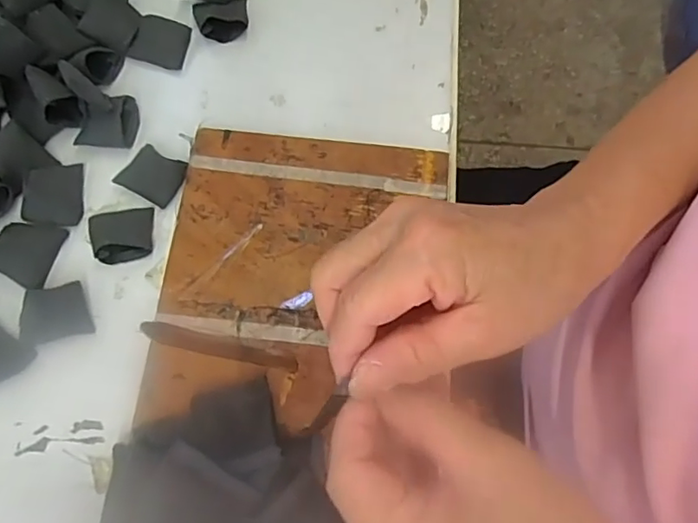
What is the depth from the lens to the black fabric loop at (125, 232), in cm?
36.7
